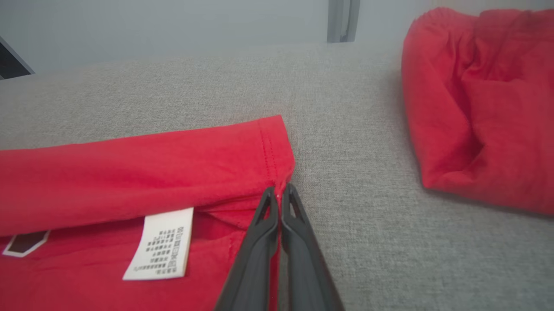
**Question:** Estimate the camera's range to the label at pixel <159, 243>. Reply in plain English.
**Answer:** Around 102 mm.

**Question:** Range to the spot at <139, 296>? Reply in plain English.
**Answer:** I'd say 92 mm.

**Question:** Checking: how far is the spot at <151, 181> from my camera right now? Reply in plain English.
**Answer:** 128 mm from the camera.

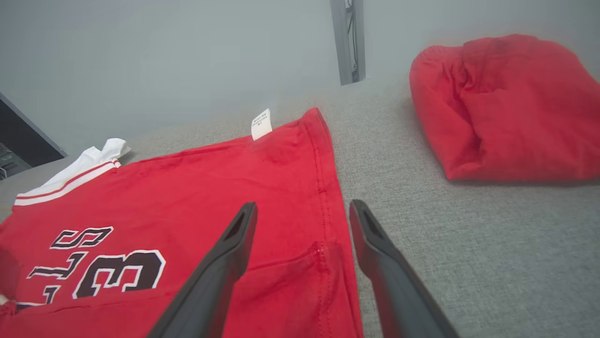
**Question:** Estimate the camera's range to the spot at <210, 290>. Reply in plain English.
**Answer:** Around 67 mm.

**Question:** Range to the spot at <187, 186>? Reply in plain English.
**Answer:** I'd say 240 mm.

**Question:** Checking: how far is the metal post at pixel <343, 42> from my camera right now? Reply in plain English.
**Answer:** 555 mm from the camera.

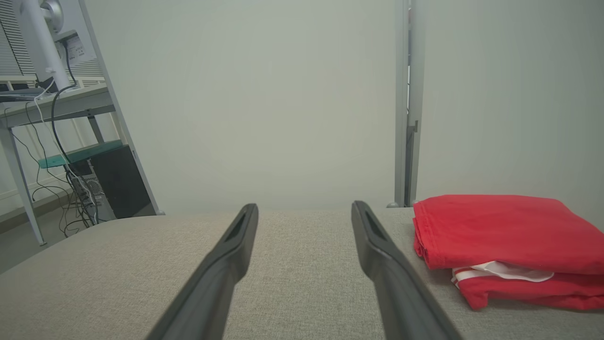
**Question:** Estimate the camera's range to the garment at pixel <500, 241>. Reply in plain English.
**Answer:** Around 276 mm.

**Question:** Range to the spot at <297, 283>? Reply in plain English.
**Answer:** I'd say 317 mm.

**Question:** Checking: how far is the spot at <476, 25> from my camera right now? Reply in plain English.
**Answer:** 567 mm from the camera.

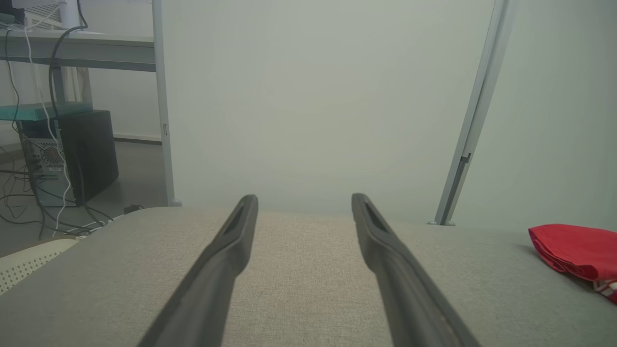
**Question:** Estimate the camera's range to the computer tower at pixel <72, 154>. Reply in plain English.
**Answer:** Around 1021 mm.

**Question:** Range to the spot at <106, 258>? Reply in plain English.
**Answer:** I'd say 347 mm.

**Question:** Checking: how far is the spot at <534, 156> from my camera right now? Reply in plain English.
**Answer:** 798 mm from the camera.

